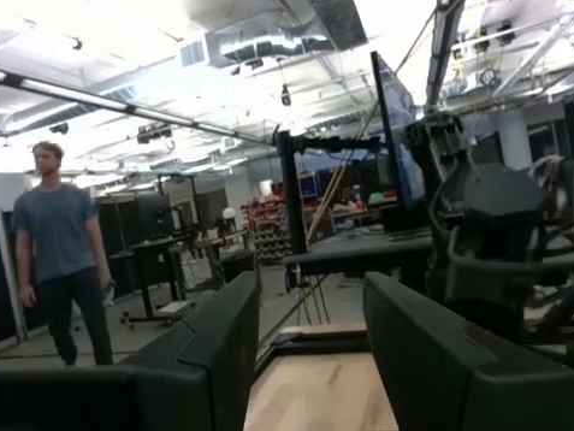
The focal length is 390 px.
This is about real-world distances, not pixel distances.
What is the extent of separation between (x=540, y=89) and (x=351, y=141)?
15.612 feet

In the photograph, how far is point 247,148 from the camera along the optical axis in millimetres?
5325

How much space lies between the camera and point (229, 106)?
5.20 meters

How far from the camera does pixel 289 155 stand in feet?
3.97

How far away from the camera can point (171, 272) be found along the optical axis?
4353mm

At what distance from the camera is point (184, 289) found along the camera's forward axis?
14.602ft

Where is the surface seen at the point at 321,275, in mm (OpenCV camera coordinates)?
(107, 185, 1209)

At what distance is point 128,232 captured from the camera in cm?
477.8

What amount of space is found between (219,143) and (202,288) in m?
1.99

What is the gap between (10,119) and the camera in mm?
4274

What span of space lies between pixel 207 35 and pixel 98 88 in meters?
1.33

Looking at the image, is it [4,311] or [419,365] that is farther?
[4,311]

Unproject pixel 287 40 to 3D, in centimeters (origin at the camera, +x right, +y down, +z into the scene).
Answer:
(-0.4, -162.4, 362.0)

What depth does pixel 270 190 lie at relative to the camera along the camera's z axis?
5.11 m

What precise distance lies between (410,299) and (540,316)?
0.82 meters

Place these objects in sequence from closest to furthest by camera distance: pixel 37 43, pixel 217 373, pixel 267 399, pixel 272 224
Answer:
pixel 217 373
pixel 267 399
pixel 37 43
pixel 272 224

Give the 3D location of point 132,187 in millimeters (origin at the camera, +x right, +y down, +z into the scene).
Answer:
(-2073, -379, 5174)

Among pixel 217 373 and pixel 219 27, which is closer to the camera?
pixel 217 373

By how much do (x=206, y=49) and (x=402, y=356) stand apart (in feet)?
13.18

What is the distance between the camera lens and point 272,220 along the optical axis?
4.75 meters

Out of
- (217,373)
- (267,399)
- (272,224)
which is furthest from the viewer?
(272,224)

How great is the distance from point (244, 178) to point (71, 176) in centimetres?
227.2
